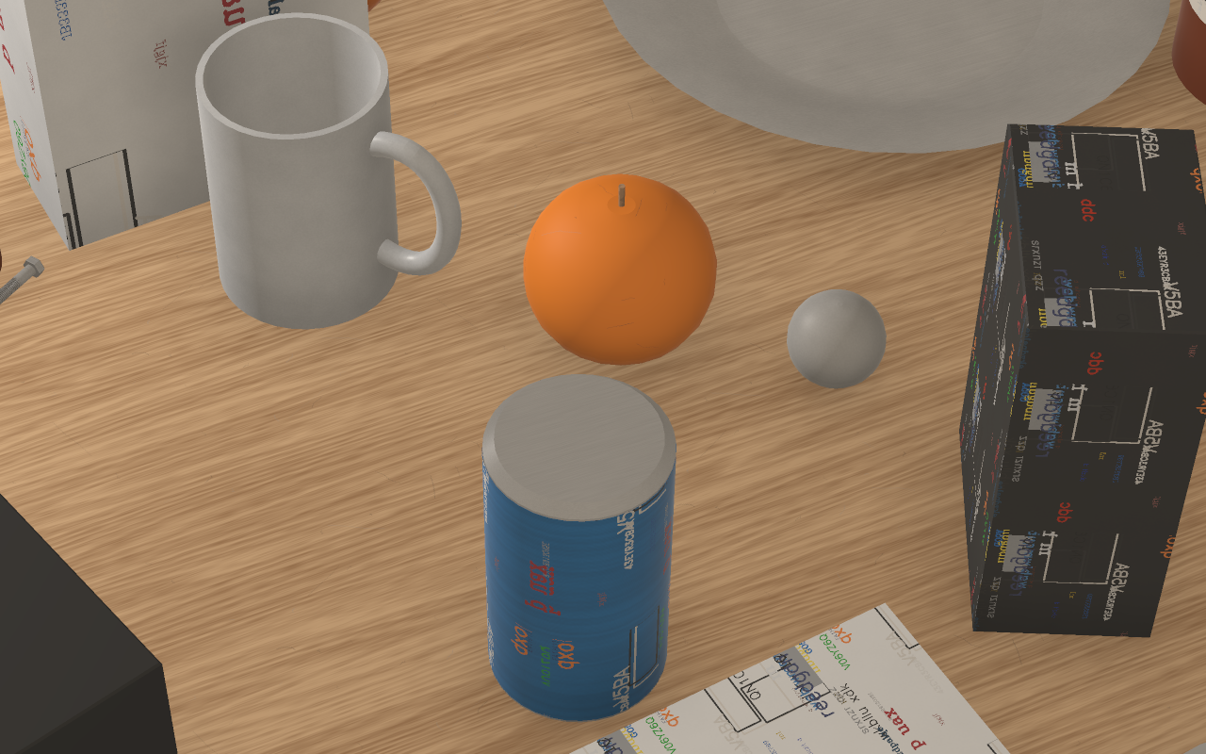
estimated depth of the ball at <836, 338>: 109.8 cm
estimated depth of the can at <578, 545>: 93.4 cm
estimated depth of the mug at <310, 188>: 108.8 cm
estimated depth of the spot at <151, 700>: 91.9 cm
estimated depth of the spot at <105, 172>: 115.5 cm
estimated depth of the box at <1084, 379>: 93.9 cm
